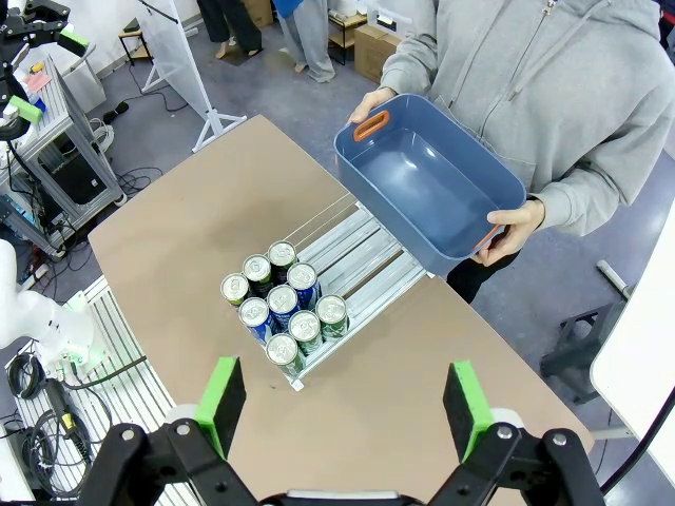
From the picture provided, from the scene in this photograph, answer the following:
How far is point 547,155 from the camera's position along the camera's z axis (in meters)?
0.55

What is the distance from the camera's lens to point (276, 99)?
2.27 metres

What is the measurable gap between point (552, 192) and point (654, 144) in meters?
0.21

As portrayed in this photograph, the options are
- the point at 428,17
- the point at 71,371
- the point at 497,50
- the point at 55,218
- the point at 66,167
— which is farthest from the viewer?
the point at 66,167

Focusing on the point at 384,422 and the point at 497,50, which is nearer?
the point at 497,50

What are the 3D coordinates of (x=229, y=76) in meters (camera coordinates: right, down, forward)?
(-0.768, -1.327, 2.417)

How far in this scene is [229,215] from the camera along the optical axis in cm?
87.1

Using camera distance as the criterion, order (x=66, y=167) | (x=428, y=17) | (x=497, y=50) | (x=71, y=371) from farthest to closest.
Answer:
(x=66, y=167), (x=71, y=371), (x=428, y=17), (x=497, y=50)

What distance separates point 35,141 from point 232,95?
4.509 ft

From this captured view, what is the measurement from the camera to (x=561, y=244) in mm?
1818

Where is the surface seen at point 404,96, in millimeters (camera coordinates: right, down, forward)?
(118, -289, 612)

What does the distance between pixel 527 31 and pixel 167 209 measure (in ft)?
2.85

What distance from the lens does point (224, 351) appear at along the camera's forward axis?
0.73 meters

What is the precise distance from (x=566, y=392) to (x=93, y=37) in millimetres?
4016

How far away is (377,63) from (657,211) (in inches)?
84.48

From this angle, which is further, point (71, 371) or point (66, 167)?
point (66, 167)

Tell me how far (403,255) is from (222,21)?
94.99 inches

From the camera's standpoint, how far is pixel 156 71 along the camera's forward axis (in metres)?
2.47

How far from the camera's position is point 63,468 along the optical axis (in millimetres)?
719

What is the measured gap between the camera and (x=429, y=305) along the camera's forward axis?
76.4 centimetres

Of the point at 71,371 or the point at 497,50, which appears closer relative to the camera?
the point at 497,50

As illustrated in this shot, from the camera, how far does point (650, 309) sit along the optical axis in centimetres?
73.8

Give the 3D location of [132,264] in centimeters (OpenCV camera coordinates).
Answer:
(-49.3, 0.5, 82.6)
